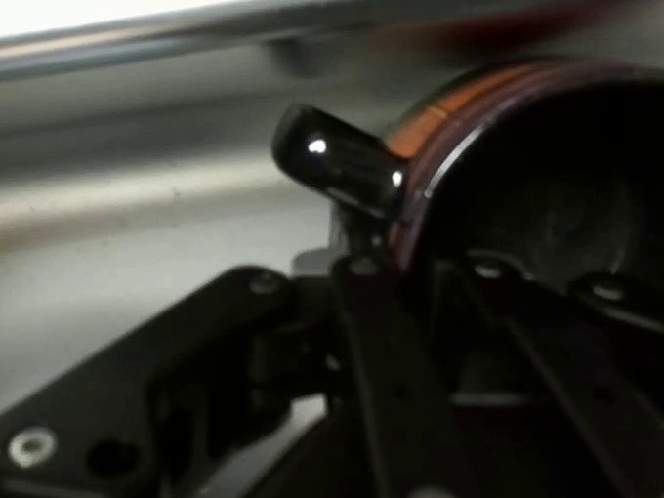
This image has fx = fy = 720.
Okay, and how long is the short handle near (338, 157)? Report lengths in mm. approximately 28 millimeters
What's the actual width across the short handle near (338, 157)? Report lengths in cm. approximately 1.6 centimeters
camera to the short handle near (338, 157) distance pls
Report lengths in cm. approximately 14.8 centimeters
